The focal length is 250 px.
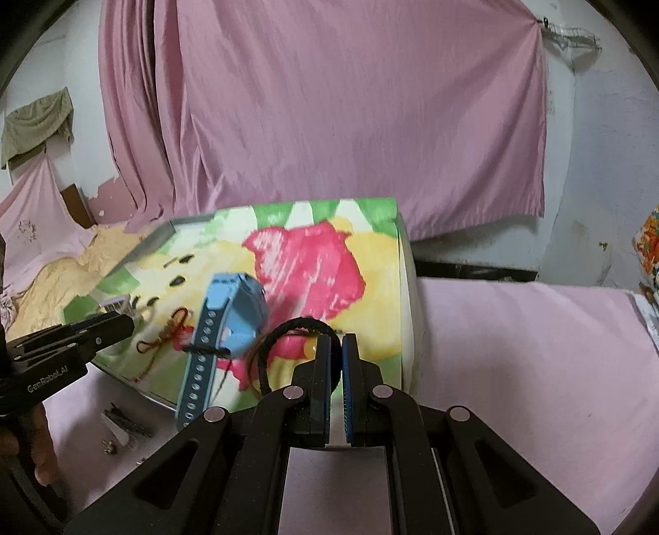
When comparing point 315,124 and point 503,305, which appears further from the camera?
point 315,124

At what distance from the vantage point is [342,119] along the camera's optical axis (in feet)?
2.43

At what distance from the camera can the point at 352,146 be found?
0.79m

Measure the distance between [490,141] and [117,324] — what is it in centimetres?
101.9

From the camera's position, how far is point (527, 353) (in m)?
0.15

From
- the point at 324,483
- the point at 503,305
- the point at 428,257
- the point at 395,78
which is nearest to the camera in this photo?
the point at 324,483

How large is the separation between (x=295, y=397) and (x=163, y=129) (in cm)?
119.1

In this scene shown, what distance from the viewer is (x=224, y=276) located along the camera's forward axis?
162 mm

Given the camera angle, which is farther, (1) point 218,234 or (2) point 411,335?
(1) point 218,234

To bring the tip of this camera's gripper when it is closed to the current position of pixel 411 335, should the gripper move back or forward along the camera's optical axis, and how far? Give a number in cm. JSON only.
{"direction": "forward", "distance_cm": 2.7}

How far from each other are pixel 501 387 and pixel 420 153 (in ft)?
2.73

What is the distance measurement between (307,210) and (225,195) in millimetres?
655

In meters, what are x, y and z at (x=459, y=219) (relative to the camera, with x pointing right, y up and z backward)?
(0.492, 0.222, -0.866)

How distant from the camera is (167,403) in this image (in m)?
0.14

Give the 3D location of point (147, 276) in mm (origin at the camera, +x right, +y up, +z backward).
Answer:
(-243, 1, -270)

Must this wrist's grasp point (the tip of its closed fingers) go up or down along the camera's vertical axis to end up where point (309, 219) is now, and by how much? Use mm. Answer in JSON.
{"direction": "up", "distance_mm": 105}

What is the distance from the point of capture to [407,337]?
162 mm

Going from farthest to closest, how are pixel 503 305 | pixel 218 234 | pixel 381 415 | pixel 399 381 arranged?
pixel 218 234, pixel 503 305, pixel 399 381, pixel 381 415

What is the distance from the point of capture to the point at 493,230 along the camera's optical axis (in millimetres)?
981

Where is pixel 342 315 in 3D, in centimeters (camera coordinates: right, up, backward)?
(0.9, -3.0, -20.1)

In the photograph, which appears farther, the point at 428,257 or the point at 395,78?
the point at 428,257

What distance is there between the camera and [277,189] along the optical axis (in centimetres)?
86.8

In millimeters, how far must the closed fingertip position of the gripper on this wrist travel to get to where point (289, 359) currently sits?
56

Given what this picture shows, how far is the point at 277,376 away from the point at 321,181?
0.81 meters

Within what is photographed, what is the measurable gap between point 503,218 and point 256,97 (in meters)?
1.14

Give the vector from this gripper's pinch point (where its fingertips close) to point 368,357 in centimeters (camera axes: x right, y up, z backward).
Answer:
(2.4, -1.8, -3.7)

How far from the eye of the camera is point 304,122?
75.6cm
